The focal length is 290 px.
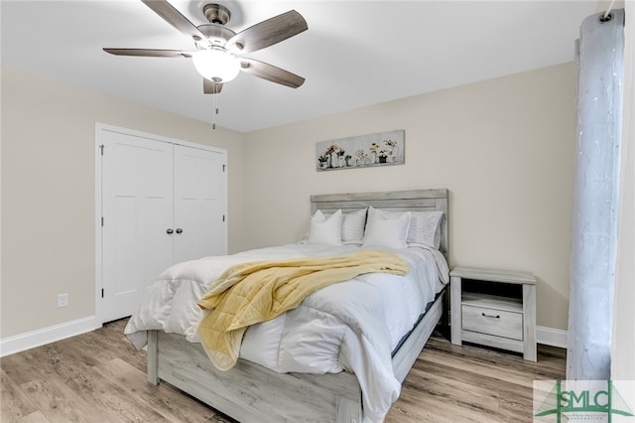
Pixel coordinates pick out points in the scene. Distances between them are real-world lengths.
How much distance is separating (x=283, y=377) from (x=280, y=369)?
79 mm

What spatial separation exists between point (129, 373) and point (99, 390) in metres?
0.21

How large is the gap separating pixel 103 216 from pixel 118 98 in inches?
50.1

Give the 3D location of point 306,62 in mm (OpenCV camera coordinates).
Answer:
(-95, -1239, 2434)

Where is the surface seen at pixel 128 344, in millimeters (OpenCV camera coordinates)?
(-1659, 1163, 2574)

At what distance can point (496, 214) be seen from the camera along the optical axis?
2.72 meters

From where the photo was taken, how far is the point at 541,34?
207 centimetres

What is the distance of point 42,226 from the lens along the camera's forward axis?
2641mm

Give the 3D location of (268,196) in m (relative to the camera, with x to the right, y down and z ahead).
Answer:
(-0.72, -0.23, 4.32)

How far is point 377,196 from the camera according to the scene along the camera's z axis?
3.27 m

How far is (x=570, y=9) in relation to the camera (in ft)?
5.95

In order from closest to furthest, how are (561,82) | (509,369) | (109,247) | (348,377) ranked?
1. (348,377)
2. (509,369)
3. (561,82)
4. (109,247)

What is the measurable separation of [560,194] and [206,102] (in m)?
3.57

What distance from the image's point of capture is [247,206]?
457 cm

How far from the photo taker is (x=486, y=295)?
2.65 metres

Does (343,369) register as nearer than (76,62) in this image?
Yes

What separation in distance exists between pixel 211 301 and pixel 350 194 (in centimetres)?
226

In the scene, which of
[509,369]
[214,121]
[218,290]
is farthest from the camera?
[214,121]

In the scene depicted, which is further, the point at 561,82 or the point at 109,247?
the point at 109,247

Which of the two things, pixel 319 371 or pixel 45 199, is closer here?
pixel 319 371

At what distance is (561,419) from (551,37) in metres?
2.46

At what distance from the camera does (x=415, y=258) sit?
2.28m

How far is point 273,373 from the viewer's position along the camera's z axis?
4.66ft
